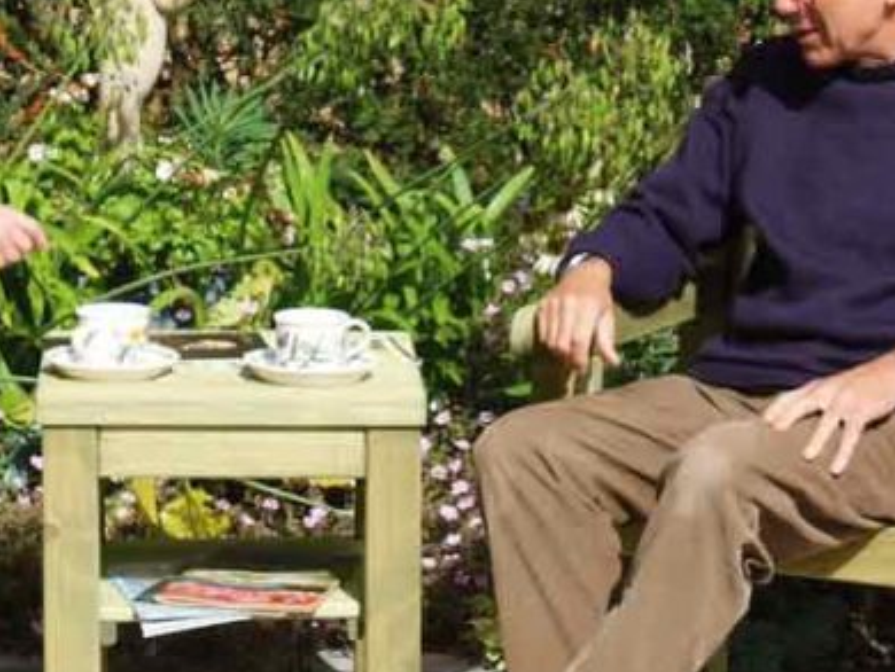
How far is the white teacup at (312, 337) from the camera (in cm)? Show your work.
Edge pixels: (268, 337), (366, 337)
Physical span ≈ 15.1 cm
Apparent span = 366 − 268 = 98 px
Focal length ≈ 3340 px
Distance = focal length × physical span ÷ apparent span = 3340 × 15.1 ÷ 98 = 514.6 cm
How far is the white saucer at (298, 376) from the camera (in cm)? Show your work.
Edge pixels: (242, 363), (369, 376)
Physical span ≈ 19.5 cm
Apparent span = √((369 − 242)² + (376 − 363)²) = 128 px
Distance = focal length × physical span ÷ apparent span = 3340 × 19.5 ÷ 128 = 508.8 cm
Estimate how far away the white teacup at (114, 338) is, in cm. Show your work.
Edge pixels: (69, 338), (146, 338)
Physical span ≈ 11.8 cm
Apparent span = 146 − 69 = 77 px
Distance = focal length × physical span ÷ apparent span = 3340 × 11.8 ÷ 77 = 511.8 cm
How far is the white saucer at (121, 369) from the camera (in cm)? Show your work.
Edge pixels: (41, 363), (178, 362)
Physical span ≈ 20.9 cm
Apparent span = √((178 − 41)² + (363 − 362)²) = 137 px
Distance = focal length × physical span ÷ apparent span = 3340 × 20.9 ÷ 137 = 509.5 cm
